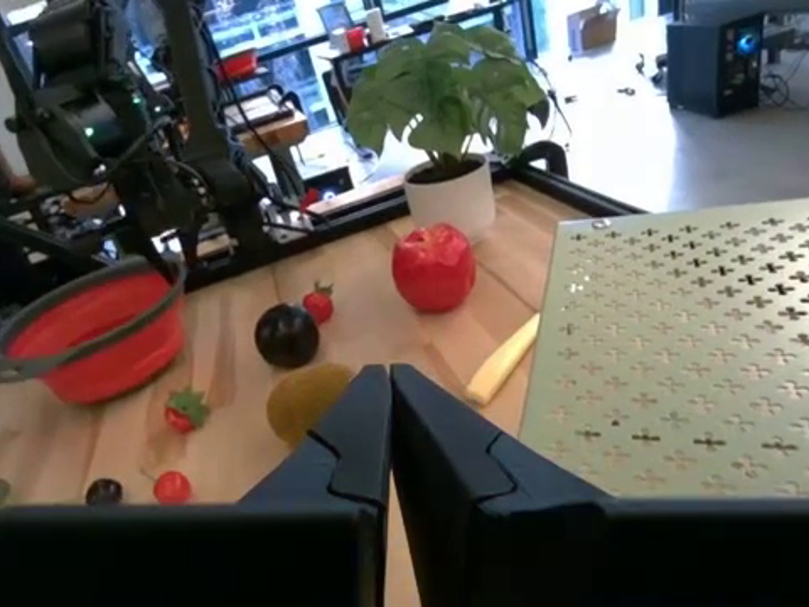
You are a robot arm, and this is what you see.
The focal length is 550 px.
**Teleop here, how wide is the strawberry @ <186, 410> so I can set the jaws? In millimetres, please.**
34 mm.

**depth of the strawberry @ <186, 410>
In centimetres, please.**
45 cm.

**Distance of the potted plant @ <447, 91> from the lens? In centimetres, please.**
48 cm.

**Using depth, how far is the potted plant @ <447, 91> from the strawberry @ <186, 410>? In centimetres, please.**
35 cm.

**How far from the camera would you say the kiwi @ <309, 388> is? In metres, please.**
0.39 m.

